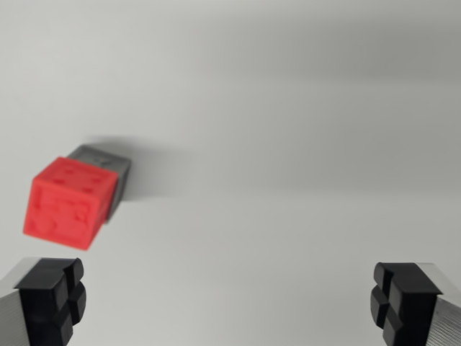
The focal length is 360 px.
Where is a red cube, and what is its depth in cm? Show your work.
Position in the image: (73, 191)
Opposite edges: (58, 242), (80, 161)
Size in the image = sqrt((80 - 58)^2 + (242 - 161)^2) = 84 px
True size: about 7.5 cm
Depth = focal length * true size / size in the image = 360 * 7.5 / 84 = 32.1 cm
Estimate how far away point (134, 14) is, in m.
0.350
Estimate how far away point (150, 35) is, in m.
0.357
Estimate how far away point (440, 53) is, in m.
0.373
